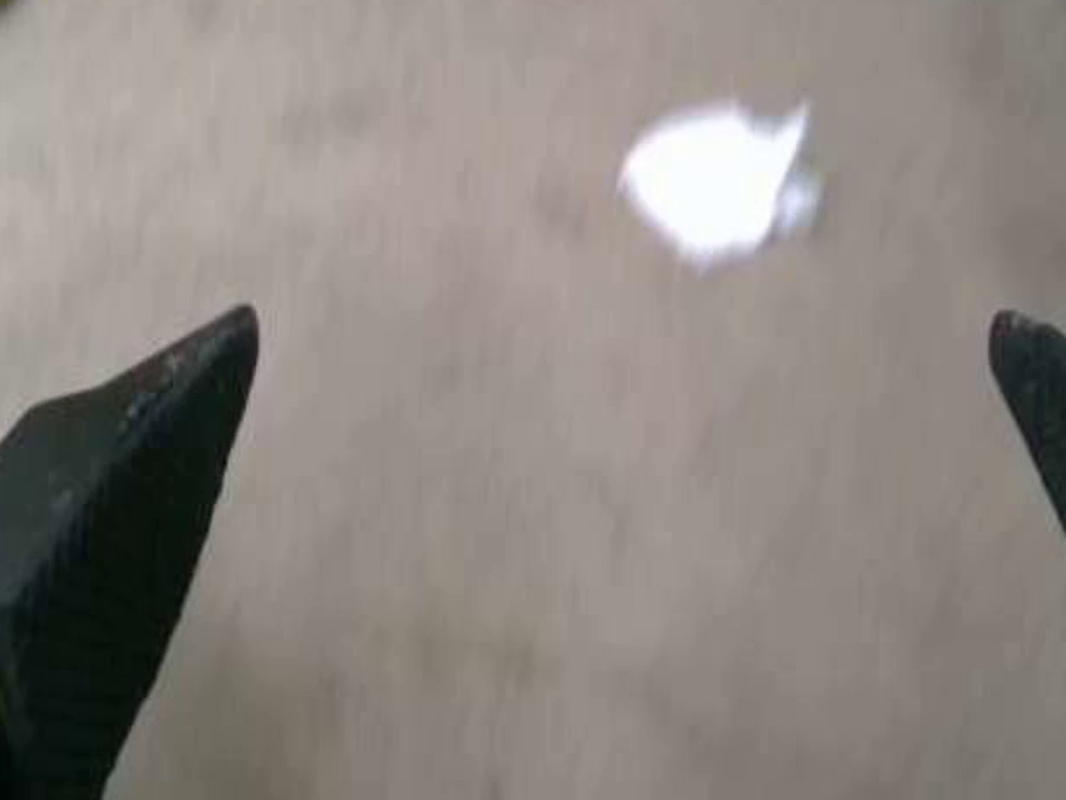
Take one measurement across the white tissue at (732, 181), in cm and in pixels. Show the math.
Physical span: about 12.7 cm
Endpoints: (627, 198), (810, 169)
Apparent span = sqrt((810 - 627)^2 + (198 - 169)^2) = 185 px
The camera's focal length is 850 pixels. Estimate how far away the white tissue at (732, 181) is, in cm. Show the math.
Distance from the camera = focal length * physical span / apparent span = 850 * 12.7 / 185 = 58.4 cm
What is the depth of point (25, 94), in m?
0.64
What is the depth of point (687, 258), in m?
0.51
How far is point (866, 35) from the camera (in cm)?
67.3
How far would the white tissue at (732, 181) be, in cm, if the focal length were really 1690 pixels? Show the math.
Distance from the camera = focal length * physical span / apparent span = 1690 * 12.7 / 185 = 116.0 cm
